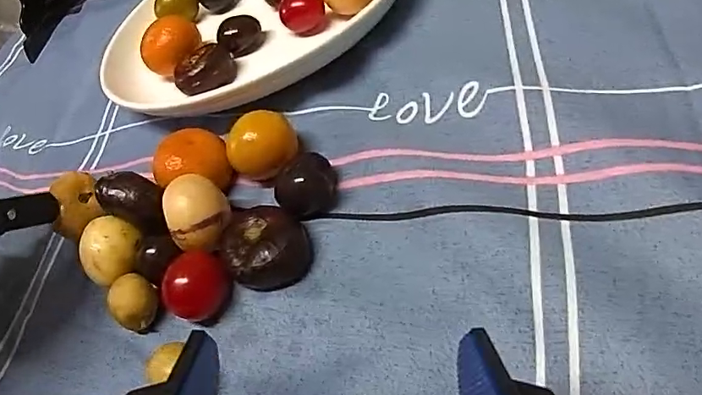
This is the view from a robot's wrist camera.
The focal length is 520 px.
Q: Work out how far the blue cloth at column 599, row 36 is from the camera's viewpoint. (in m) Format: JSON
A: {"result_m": 0.248}
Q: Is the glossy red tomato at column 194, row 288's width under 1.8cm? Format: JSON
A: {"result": false}
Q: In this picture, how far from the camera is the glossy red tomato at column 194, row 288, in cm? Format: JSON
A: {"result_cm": 22.6}
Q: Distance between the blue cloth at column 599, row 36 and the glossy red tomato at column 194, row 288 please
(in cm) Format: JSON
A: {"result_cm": 24.5}
